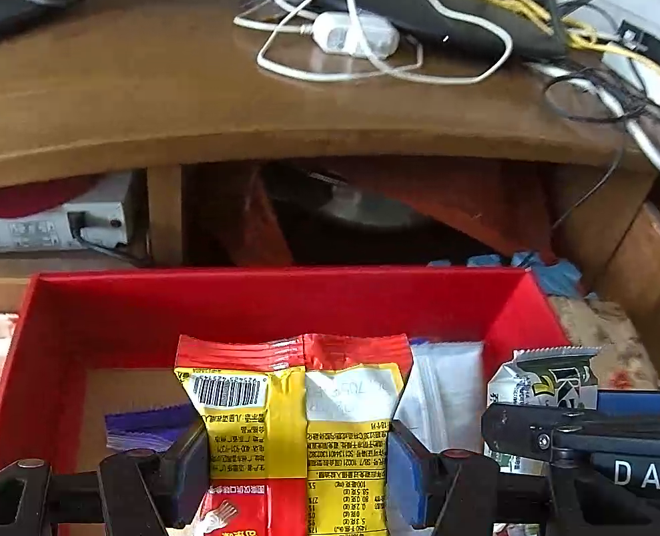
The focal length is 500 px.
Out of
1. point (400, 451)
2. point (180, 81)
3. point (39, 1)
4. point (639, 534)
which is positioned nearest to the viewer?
point (639, 534)

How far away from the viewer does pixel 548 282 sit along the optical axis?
379 millimetres

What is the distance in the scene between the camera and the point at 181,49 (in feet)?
1.025

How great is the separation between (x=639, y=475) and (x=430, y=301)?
19.9cm

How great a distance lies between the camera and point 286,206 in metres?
0.360

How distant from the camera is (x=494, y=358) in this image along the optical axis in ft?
1.013

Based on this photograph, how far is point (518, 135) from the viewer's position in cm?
28.5

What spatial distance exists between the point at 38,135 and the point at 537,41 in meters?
0.397

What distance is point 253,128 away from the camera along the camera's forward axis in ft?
0.771

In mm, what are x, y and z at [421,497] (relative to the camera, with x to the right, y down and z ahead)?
(21, 51, 103)

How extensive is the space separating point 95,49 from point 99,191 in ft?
0.378

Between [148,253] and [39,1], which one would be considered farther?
[39,1]

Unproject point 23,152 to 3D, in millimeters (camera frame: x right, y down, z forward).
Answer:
(-144, -59, 201)

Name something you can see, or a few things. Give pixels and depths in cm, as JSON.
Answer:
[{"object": "red-and-yellow packet", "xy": [299, 440], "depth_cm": 13.2}, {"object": "red box", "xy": [265, 300], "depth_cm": 26.0}]

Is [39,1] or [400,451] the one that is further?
[39,1]

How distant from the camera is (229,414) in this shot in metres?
0.133

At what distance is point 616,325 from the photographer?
0.343 m

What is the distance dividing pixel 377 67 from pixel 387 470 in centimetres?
27.1
